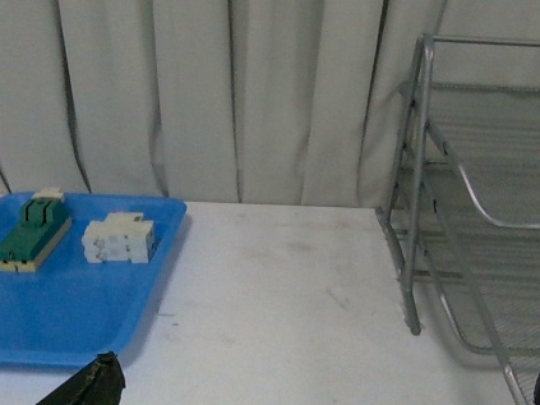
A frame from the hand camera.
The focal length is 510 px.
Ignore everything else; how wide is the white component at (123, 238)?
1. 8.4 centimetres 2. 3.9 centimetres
1.
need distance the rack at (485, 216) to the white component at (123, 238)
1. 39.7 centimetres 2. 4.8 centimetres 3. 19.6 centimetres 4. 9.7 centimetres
1.
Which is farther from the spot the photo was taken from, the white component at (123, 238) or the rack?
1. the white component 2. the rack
1.
